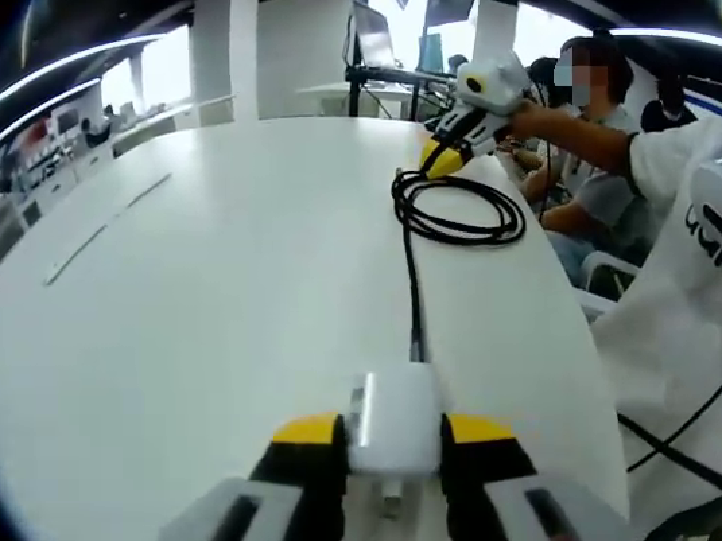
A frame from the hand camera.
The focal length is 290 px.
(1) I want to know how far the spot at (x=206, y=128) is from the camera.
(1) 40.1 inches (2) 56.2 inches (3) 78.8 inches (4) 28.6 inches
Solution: 4
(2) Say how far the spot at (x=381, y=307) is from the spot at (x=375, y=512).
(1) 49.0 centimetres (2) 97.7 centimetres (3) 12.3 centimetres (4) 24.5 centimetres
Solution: 3
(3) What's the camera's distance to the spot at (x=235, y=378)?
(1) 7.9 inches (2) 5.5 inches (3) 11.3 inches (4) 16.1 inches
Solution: 2
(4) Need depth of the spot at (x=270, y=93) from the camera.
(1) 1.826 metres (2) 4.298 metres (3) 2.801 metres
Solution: 2
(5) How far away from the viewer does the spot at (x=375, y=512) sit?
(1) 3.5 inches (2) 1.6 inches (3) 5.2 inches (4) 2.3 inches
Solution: 1
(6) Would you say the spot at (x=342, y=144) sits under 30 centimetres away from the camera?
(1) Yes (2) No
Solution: 2
